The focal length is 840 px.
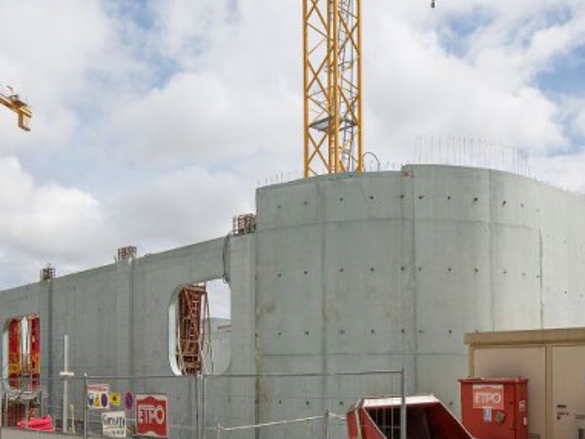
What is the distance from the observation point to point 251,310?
86.3 feet

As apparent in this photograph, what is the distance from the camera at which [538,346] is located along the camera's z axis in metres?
17.7

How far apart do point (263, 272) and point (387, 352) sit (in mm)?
4623

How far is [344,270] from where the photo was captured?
24.7m

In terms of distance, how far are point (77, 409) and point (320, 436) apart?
48.3 feet

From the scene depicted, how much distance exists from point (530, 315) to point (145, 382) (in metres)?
13.8

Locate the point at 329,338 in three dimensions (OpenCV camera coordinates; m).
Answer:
(1.05, 3.44, 24.64)

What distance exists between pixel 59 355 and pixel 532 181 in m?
21.6

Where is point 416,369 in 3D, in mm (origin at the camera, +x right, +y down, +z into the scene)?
(3461, 4186, 24049)

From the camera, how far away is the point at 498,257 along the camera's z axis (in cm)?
2493

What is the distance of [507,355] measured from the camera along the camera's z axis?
59.8ft

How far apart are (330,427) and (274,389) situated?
7.34ft

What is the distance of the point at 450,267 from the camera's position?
24396 millimetres

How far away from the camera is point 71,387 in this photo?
34883 mm

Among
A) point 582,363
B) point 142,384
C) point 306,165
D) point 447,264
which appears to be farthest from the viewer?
point 306,165

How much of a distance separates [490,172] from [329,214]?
15.9 feet

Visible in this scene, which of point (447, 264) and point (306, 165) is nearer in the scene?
point (447, 264)

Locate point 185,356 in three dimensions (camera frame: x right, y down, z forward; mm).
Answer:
(-4859, 6199, 37987)

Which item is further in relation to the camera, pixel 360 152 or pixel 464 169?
pixel 360 152

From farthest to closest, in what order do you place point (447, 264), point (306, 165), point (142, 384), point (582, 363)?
point (306, 165) > point (142, 384) > point (447, 264) > point (582, 363)

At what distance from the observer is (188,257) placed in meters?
29.4

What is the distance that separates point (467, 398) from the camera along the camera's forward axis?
59.0ft

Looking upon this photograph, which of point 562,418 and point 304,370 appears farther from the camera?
point 304,370
